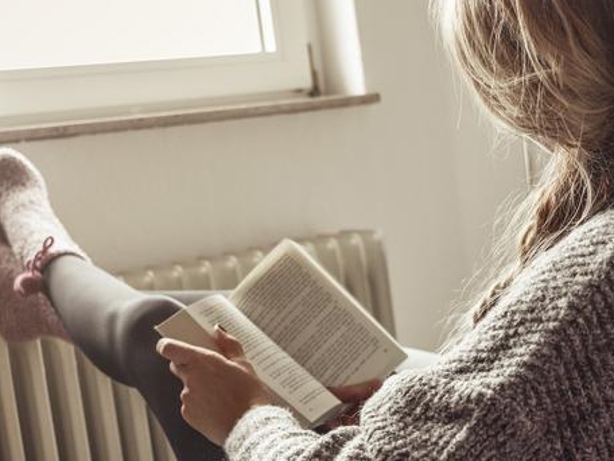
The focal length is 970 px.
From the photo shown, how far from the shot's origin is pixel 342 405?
106 centimetres

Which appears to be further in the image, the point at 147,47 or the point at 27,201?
the point at 147,47

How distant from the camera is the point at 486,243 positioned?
2131 mm

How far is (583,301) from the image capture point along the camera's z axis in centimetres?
58

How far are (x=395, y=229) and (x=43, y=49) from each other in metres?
0.78

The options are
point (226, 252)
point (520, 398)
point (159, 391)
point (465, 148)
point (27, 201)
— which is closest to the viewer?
point (520, 398)

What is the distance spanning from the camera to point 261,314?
43.5 inches

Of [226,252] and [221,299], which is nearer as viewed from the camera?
[221,299]

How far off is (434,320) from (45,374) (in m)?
0.90

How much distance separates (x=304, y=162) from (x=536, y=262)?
125cm

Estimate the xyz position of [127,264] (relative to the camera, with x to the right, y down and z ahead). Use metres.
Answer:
(-0.30, 0.06, 1.65)

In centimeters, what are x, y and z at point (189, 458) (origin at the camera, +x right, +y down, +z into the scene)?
(-12, 24, 101)

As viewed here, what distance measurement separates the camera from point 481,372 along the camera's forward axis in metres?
0.59

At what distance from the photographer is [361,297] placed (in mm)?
1785

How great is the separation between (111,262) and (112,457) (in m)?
0.33

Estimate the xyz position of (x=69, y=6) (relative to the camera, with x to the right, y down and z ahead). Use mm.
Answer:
(-415, -392, 1711)

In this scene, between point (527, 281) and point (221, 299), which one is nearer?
point (527, 281)

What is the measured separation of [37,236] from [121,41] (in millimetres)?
525

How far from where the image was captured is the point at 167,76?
1791mm

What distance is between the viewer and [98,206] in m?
1.63

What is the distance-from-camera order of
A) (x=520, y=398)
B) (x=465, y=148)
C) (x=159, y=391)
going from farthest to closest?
(x=465, y=148), (x=159, y=391), (x=520, y=398)

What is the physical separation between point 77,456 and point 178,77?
72 cm

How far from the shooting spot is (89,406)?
1.53m
